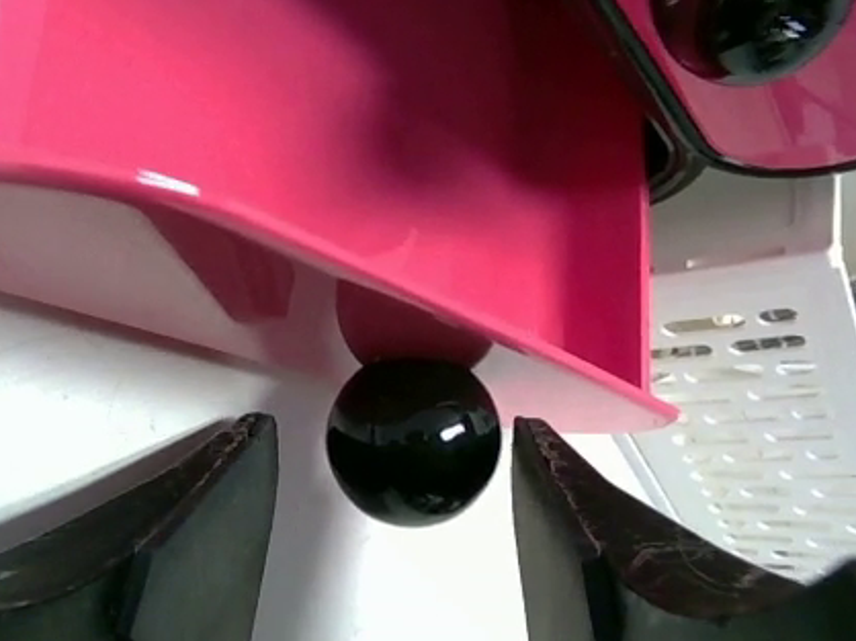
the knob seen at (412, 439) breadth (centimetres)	2.9
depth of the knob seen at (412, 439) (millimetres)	129
